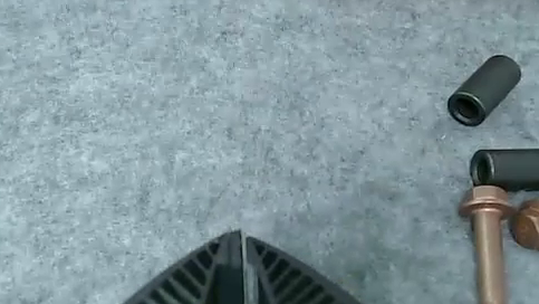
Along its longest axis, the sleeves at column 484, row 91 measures 38 millimeters.
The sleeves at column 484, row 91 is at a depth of 222 millimeters.
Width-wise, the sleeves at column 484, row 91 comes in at 18 millimeters.
